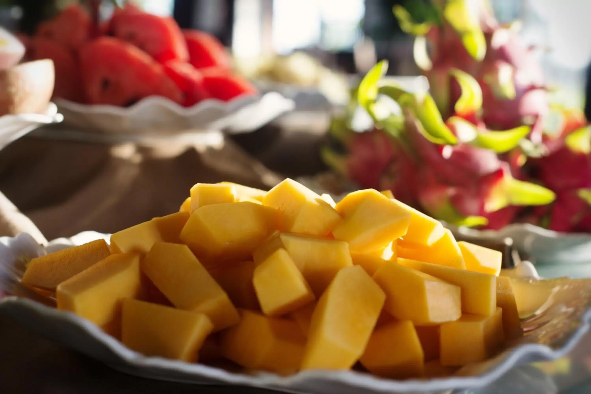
(1) How wide must the gripper open to fit around the yellow mango chunk located at 343,321?
Solution: 1.3 in.
(2) Estimate the actual length of the white scalloped plate located at 176,115.
Solution: 8.9 in.
(3) Quick question, how long is the pile of yellow fruit cube?
Solution: 11.4 in.
(4) Please tell me the depth of the white scalloped plate located at 176,115 as seen from the camera.
Solution: 33.6 in.
